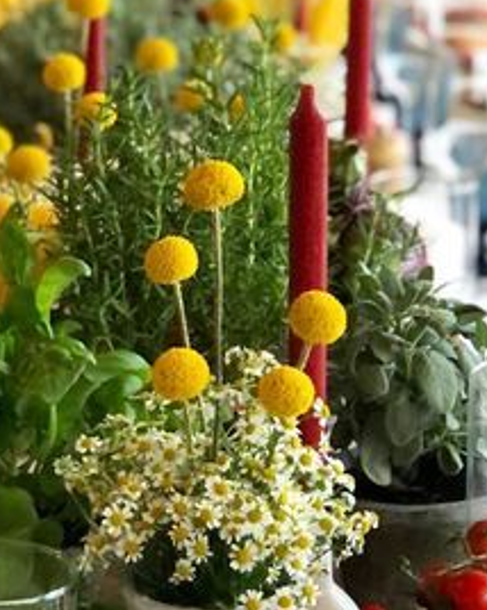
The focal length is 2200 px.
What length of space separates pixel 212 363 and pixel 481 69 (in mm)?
1755

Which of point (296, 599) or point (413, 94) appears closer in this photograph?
point (296, 599)

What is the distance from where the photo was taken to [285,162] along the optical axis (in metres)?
1.80

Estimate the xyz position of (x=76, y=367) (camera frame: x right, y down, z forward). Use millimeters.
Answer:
(-114, 42, 1494)

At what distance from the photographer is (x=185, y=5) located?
3085mm

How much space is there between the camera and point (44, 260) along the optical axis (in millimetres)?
1733

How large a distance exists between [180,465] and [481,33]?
3.23 meters

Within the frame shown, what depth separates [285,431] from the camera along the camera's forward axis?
1379mm

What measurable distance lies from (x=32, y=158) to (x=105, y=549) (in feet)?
1.81

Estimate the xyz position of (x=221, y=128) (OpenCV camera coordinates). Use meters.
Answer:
(-0.02, -0.14, 1.72)

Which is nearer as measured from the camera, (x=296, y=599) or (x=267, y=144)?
(x=296, y=599)

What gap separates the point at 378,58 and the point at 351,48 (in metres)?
1.32

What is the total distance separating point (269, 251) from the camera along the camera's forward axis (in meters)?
1.72

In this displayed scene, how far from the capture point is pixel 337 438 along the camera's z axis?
167 cm

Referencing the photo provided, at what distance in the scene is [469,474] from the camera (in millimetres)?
1631

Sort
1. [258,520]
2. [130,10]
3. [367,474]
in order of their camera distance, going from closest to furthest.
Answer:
1. [258,520]
2. [367,474]
3. [130,10]

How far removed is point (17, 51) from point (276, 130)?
1092 mm

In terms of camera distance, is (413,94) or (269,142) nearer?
(269,142)

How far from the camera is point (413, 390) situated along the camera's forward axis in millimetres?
1630

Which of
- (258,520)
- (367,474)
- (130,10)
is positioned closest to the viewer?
(258,520)

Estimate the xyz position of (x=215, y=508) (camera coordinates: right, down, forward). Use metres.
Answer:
(-0.02, 0.12, 1.34)

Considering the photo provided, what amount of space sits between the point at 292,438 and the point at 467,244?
1228 mm

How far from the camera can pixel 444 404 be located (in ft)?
5.32
